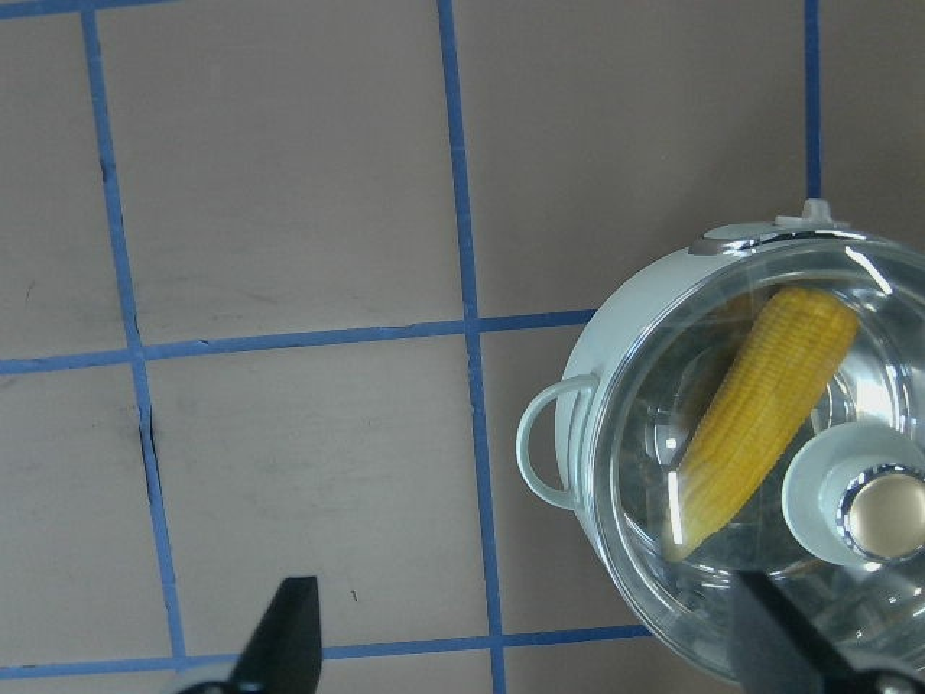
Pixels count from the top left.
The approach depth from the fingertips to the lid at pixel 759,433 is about 21.9 cm.
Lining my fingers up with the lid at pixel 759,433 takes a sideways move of 15.4 cm right.
